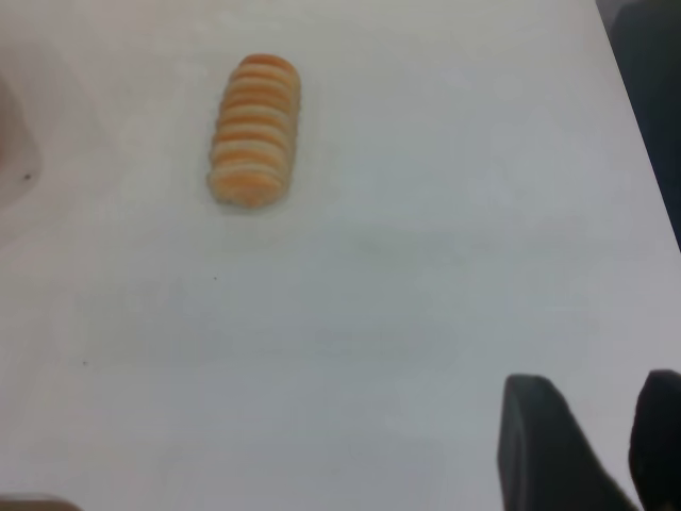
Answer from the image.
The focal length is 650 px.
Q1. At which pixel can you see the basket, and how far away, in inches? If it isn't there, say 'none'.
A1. none

